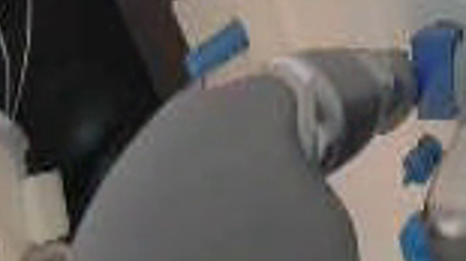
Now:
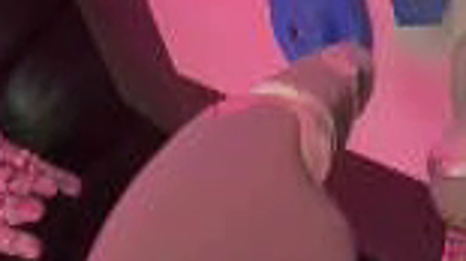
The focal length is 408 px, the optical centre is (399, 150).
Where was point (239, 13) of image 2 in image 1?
[363, 223]
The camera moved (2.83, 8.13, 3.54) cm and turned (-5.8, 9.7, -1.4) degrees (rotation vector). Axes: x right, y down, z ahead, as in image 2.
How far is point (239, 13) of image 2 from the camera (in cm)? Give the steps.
In image 1: (363, 223)
Lens distortion: too large to triangulate
Estimated depth ≈ 24.3 cm
